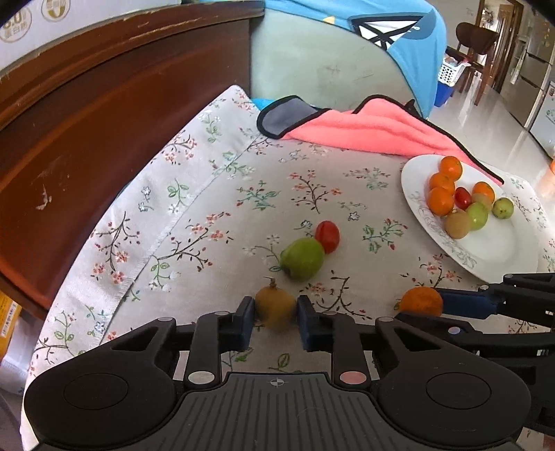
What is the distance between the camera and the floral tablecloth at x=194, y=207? It's about 23.5 cm away.
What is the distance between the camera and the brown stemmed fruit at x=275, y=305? It's about 14.7 cm away.
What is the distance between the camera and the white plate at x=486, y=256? It's about 20.4 cm away.
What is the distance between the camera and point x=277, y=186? It's about 25.4 cm away.
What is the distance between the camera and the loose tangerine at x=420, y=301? It's about 15.0 cm away.
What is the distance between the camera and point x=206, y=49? It's about 24.4 cm away.
